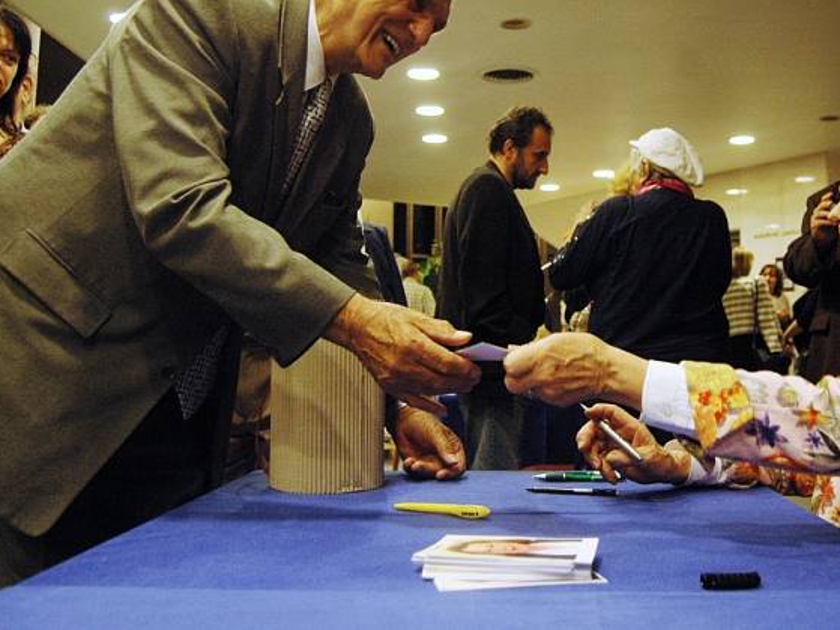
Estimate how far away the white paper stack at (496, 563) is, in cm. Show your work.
Opposite edges: (411, 559), (597, 559)
Physical size ~ 18.8 cm
Size in the image = 597 - 411 = 186 px
Focal length ~ 960 px
Distance = focal length * physical size / size in the image = 960 * 18.8 / 186 = 97.0 cm
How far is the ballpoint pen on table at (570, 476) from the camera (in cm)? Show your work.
Opposite edges: (533, 476), (603, 476)
Physical size ~ 13.1 cm
Size in the image = 603 - 533 = 70 px
Distance = focal length * physical size / size in the image = 960 * 13.1 / 70 = 179.7 cm
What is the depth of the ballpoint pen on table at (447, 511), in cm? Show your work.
Opposite edges: (393, 505), (490, 513)
Physical size ~ 13.7 cm
Size in the image = sqrt((490 - 393)**2 + (513 - 505)**2) = 97 px
Distance = focal length * physical size / size in the image = 960 * 13.7 / 97 = 135.6 cm
